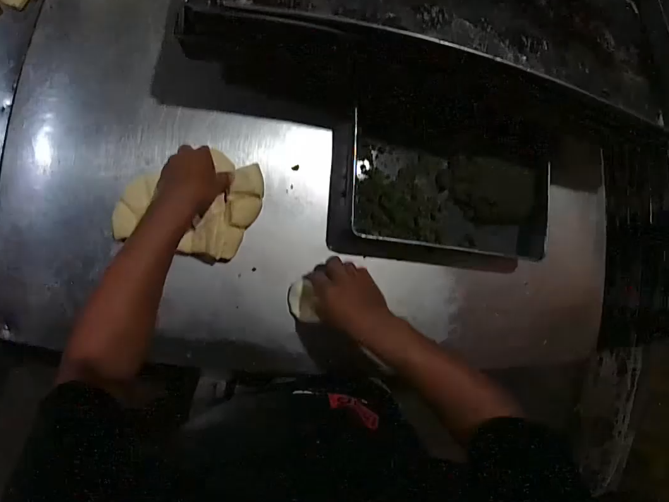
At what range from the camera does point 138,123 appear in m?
0.524

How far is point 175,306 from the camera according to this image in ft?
1.792

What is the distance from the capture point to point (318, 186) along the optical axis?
594mm

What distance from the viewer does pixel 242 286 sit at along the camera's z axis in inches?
22.20

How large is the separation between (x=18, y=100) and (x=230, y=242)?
48.7 cm

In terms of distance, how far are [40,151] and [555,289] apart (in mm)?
1010

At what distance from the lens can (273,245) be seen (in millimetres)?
574

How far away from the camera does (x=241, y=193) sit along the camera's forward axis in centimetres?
53.3

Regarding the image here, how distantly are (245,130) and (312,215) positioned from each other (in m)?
0.167

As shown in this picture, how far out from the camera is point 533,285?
70.6cm

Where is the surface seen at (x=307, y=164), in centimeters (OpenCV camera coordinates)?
(-4.1, -13.3, 59.0)

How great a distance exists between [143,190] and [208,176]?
12.5cm

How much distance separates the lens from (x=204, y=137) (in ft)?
1.799

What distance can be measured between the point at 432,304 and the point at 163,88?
55.7 centimetres

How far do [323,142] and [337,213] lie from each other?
0.376 feet

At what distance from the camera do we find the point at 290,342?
57.5cm

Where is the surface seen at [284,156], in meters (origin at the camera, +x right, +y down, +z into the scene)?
(-0.075, -0.144, 0.580)

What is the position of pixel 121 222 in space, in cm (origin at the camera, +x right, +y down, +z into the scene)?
(-29.9, -4.2, 48.9)
